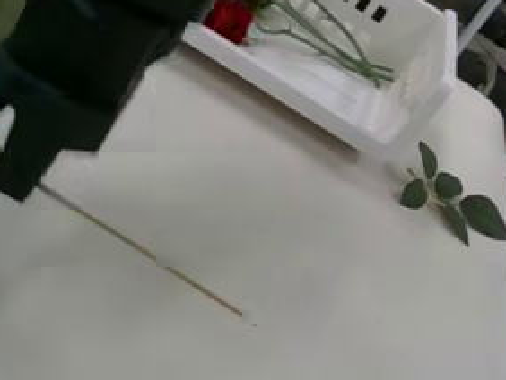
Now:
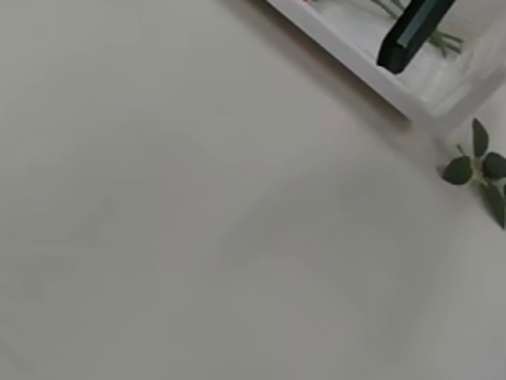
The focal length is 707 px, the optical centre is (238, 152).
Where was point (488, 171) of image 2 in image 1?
[442, 191]
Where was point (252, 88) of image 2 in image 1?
[199, 138]
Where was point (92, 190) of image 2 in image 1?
[52, 262]
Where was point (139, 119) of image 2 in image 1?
[89, 182]
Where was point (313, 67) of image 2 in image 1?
[255, 111]
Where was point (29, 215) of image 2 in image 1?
out of view
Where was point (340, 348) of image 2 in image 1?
out of view
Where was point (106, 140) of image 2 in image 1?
[59, 208]
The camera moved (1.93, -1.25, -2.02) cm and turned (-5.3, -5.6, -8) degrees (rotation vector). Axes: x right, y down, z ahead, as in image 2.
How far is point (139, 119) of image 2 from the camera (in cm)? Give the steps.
In image 1: (89, 182)
Lens distortion: small
Without the rotation = (89, 182) rotated by (5.3, 5.6, 8) degrees = (161, 101)
Disparity in x = 161 - 139 = 22 px
Pixels from centre = 161 - 238 = -77 px
Depth = (focal length * move right - pixels from centre * move ahead) / disparity = (707 * 1.93 - (-77) * (-2.02)) / 22 = (1364.51 - 155.54) / 22 = 1208.97 / 22 = 55.0 cm
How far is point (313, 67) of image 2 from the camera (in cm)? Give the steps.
In image 1: (255, 111)
Lens distortion: small
Without the rotation = (255, 111) rotated by (5.3, 5.6, 8) degrees = (335, 52)
Disparity in x = 335 - 313 = 22 px
Pixels from centre = 335 - 238 = 97 px
Depth = (focal length * move right - pixels from centre * move ahead) / disparity = (707 * 1.93 - 97 * (-2.02)) / 22 = (1364.51 - (-195.94)) / 22 = 1560.45 / 22 = 70.9 cm
